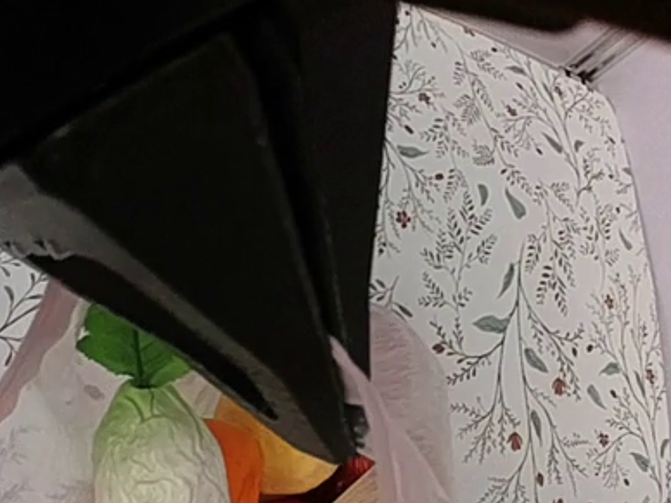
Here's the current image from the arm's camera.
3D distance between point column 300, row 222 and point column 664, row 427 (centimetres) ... 60.2
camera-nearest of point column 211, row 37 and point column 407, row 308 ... point column 211, row 37
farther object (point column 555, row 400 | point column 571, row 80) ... point column 571, row 80
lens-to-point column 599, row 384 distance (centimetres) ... 50.8
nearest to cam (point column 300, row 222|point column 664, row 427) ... point column 300, row 222
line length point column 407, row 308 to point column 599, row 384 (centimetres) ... 21.9
